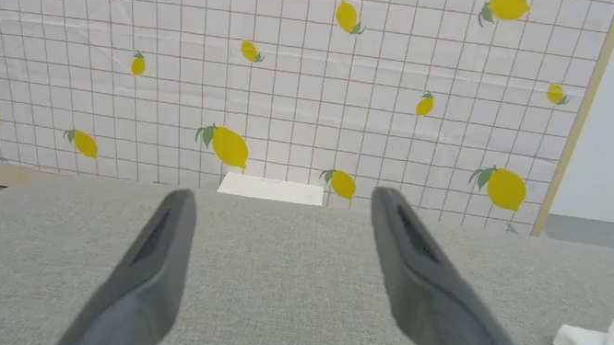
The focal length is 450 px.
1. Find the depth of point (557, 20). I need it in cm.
That's 85.4 centimetres.
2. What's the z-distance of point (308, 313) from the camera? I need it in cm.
31.9 centimetres, roughly.
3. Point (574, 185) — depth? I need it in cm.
I'd say 117.2 centimetres.
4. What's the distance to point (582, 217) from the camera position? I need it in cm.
Looks like 121.2 centimetres.
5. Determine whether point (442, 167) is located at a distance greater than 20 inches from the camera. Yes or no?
Yes
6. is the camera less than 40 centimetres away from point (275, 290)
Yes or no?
Yes
